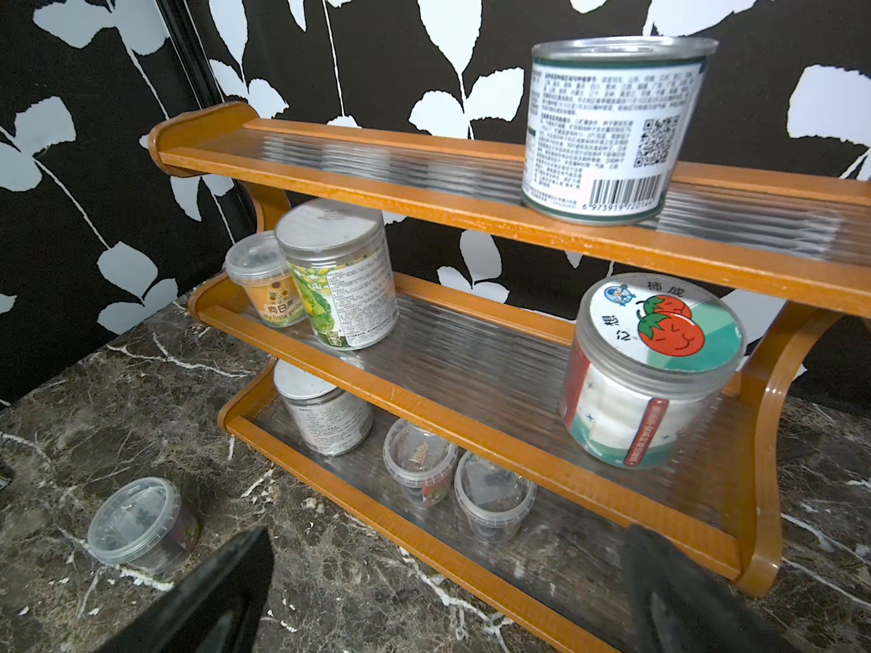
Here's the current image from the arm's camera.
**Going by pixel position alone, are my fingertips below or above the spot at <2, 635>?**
Above.

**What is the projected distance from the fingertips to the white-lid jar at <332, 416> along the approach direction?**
~23.5 cm.

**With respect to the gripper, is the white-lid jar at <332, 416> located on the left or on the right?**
Left.

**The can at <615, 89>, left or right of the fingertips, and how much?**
Right by 6.6 cm.

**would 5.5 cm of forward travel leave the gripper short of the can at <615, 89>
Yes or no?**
Yes.

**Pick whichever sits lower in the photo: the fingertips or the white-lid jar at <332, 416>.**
The fingertips.

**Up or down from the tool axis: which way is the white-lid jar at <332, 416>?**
Down.

